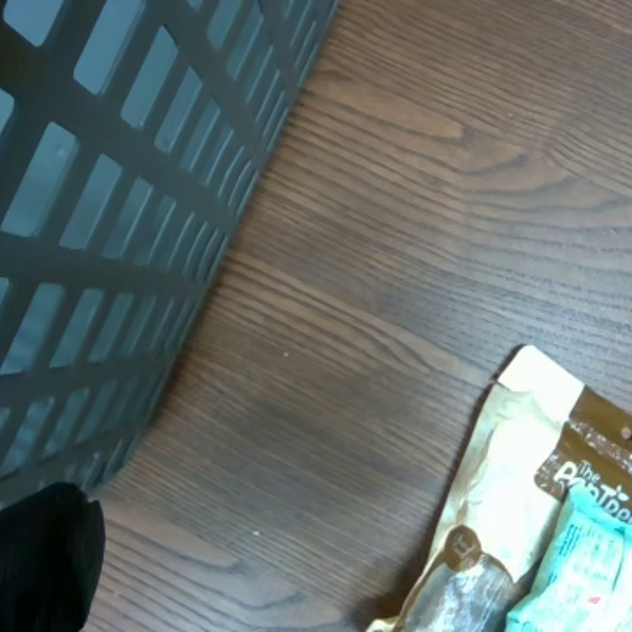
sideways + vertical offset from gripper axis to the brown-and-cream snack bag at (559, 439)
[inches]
It's 4.1 in right and 4.8 in down in the gripper's frame.
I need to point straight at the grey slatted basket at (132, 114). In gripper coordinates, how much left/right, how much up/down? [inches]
To line the gripper up with the grey slatted basket at (132, 114) in its own frame, it should move 2.5 in left and 2.1 in up.
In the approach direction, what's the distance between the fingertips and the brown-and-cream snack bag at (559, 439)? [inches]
Roughly 7.0 in ahead of the tips.
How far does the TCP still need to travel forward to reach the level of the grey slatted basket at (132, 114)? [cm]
9.5 cm ahead.
